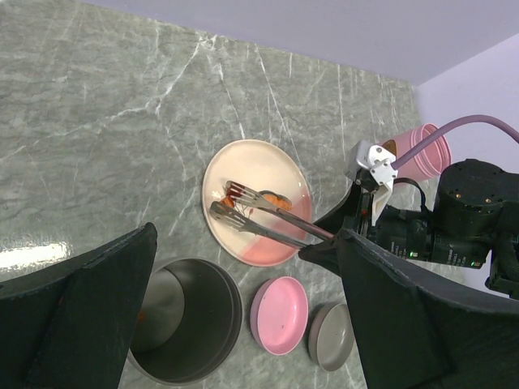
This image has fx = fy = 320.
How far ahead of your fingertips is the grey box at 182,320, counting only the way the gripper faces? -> 5.3 cm
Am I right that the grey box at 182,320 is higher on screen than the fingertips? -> nope
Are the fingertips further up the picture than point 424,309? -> yep
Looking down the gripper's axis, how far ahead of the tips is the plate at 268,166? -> 30.6 cm
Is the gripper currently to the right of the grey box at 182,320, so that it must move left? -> yep
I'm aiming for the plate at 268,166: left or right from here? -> right
